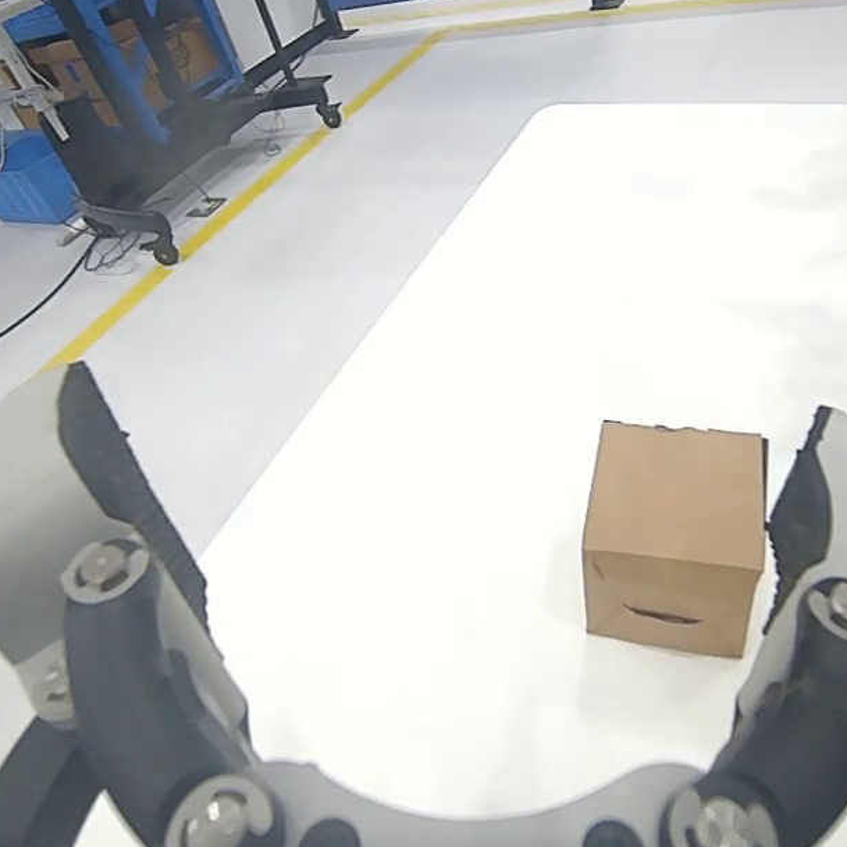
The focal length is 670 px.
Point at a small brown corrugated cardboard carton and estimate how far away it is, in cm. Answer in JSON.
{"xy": [678, 502], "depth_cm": 31.0}
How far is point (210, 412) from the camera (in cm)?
156.3
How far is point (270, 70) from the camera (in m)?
3.170
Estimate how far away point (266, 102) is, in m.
2.641
